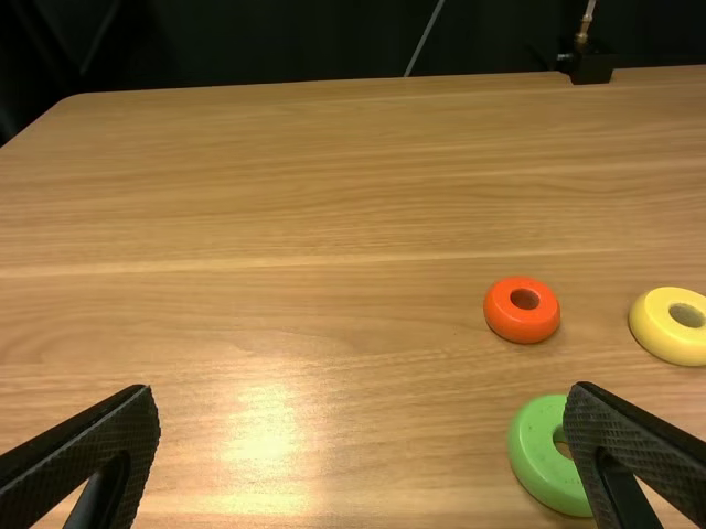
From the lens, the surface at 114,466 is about 6.8 cm away.
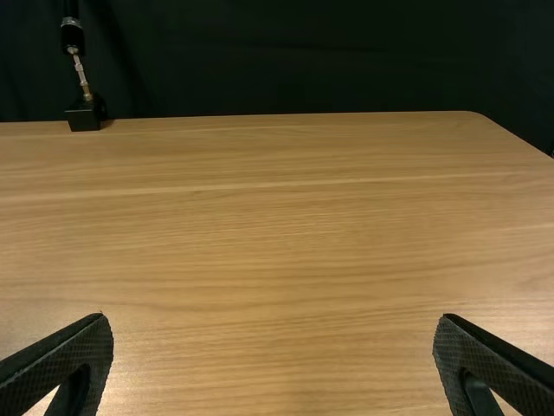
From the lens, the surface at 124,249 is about 32.4 cm away.
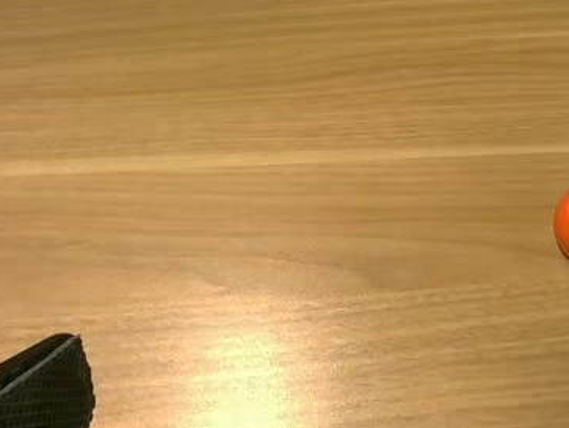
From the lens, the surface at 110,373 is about 24.8 cm away.
